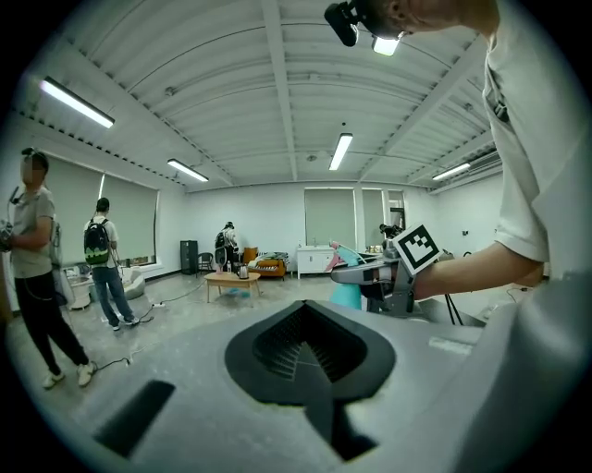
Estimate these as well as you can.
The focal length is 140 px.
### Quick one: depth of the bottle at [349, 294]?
Maybe 0.8 ft.

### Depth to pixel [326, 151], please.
Close to 8.2 ft.

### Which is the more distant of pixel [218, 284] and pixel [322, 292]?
Pixel [322, 292], I'd say.

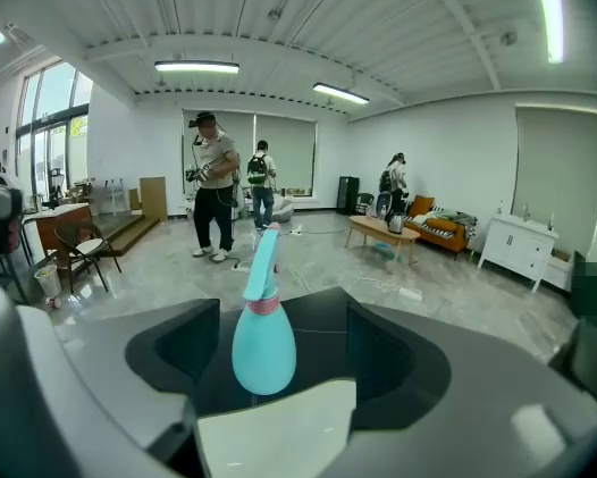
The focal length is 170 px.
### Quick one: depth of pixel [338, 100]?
Maybe 11.4 ft.

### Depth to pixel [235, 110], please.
Close to 10.8 ft.

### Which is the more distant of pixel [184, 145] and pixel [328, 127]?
Pixel [328, 127], I'd say.

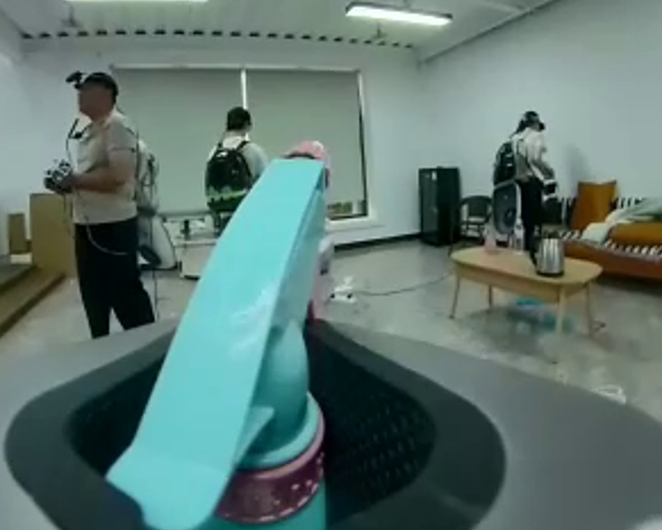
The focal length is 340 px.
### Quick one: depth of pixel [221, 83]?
Maybe 13.0 ft.

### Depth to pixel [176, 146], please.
Close to 13.0 ft.

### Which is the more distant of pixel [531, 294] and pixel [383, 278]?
Pixel [383, 278], I'd say.

